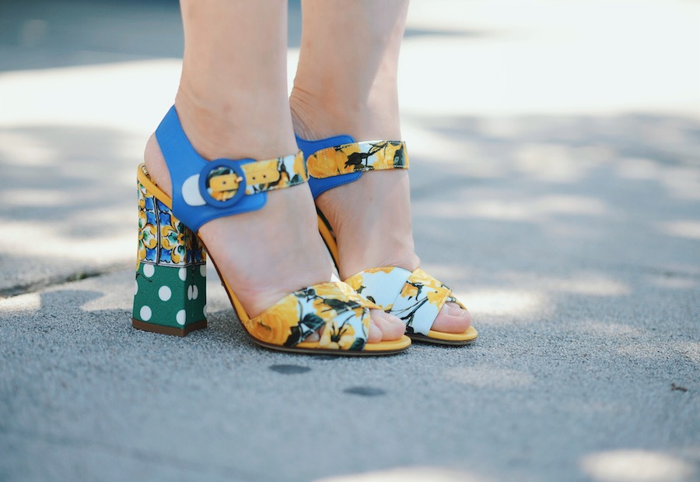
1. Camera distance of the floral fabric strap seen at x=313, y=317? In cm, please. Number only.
79.6
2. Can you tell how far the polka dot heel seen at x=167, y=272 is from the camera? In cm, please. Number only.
82.4
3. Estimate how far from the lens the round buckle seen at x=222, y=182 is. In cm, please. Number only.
79.3
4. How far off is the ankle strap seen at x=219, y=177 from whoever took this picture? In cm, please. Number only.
79.3
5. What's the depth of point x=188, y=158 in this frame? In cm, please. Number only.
80.6
